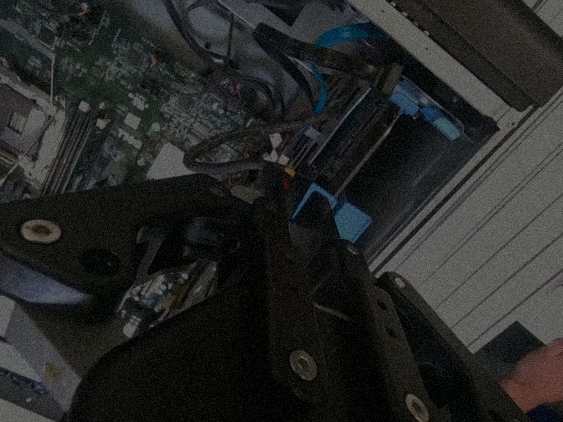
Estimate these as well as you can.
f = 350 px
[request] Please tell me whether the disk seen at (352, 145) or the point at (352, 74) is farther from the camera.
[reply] disk seen at (352, 145)
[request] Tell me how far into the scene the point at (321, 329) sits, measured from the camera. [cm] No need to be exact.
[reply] 9
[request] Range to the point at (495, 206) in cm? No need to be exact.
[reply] 37
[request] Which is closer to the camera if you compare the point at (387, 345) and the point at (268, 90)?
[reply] point at (387, 345)
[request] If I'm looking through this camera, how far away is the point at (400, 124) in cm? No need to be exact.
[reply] 31
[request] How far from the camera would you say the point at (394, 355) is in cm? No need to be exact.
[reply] 8
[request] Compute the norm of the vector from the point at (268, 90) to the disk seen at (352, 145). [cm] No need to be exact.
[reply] 15
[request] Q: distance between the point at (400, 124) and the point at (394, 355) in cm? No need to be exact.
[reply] 27
